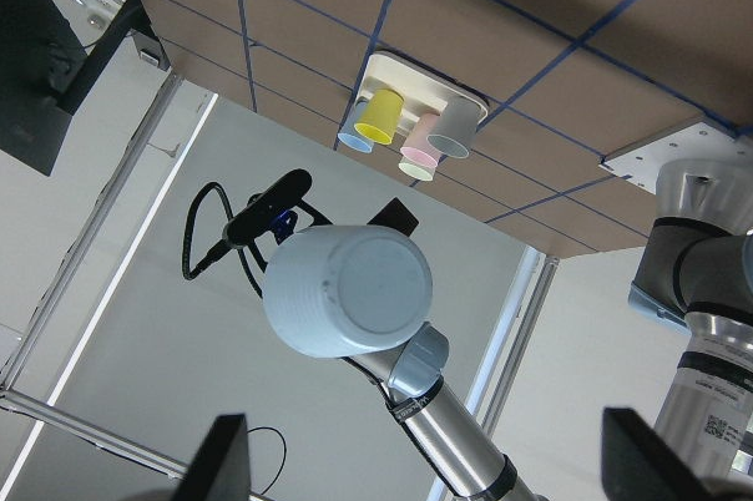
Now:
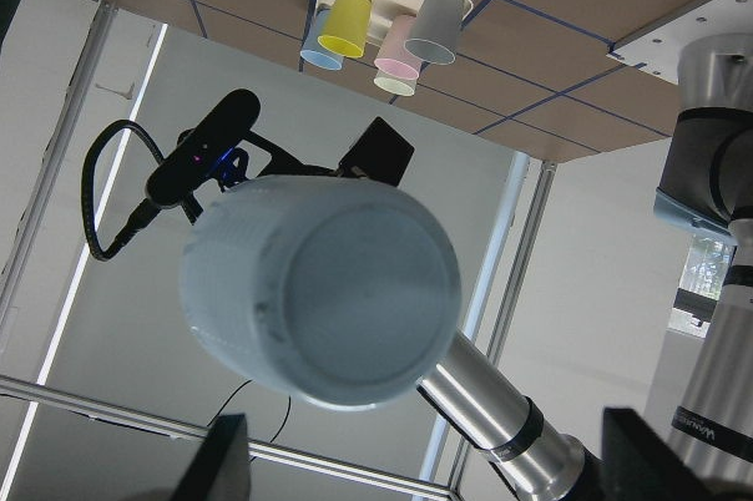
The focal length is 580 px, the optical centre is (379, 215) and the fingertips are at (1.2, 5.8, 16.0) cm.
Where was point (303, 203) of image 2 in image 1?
[351, 228]
